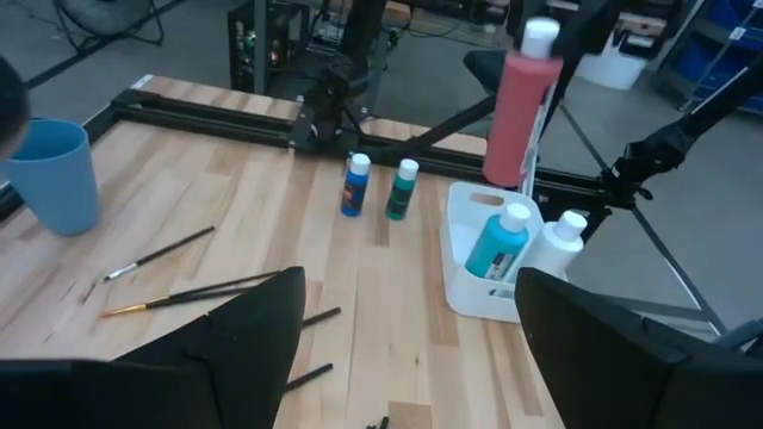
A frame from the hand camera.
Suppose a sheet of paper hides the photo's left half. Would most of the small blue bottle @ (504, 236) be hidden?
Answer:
no
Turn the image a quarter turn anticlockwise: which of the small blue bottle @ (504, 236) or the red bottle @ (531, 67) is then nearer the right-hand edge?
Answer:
the small blue bottle
